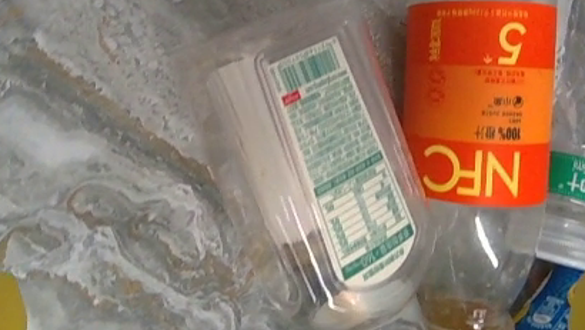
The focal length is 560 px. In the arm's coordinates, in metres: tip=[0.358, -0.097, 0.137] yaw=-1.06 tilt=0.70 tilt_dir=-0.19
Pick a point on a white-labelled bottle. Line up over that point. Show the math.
White-labelled bottle: at (324, 165)
Going straight down, the gripper lands at: (133, 213)
Offset right in the image ≈ 0.044 m
Offset up in the image ≈ 0.019 m
Image right, in the arm's axes = (cos(yaw), sin(yaw)) = (cos(-1.06), sin(-1.06)) = (0.489, -0.872)
Image up, in the arm's axes = (-sin(yaw), cos(yaw)) = (0.872, 0.489)
Move = offset right · image right + offset up · image up = 0.044 · (0.489, -0.872) + 0.019 · (0.872, 0.489) = (0.038, -0.029) m
New position = tip + move = (0.358, -0.097) + (0.038, -0.029) = (0.396, -0.126) m
Distance to move = √(0.038² + (-0.029)²) = 0.048 m
Lined up already (within 0.02 m)? 0.048 ≥ 0.02, so no
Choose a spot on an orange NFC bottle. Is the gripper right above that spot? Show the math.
Orange NFC bottle: at (478, 106)
Going straight down, the gripper lands at: (133, 213)
Offset right in the image ≈ 0.111 m
Offset up in the image ≈ 0.037 m
Image right, in the arm's axes = (cos(yaw), sin(yaw)) = (cos(-1.06), sin(-1.06)) = (0.489, -0.872)
Image up, in the arm's axes = (-sin(yaw), cos(yaw)) = (0.872, 0.489)
Move = offset right · image right + offset up · image up = 0.111 · (0.489, -0.872) + 0.037 · (0.872, 0.489) = (0.087, -0.079) m
New position = tip + move = (0.358, -0.097) + (0.087, -0.079) = (0.445, -0.176) m
Distance to move = √(0.087² + (-0.079)²) = 0.118 m
Lined up (within 0.02 m)? 0.118 ≥ 0.02, so no
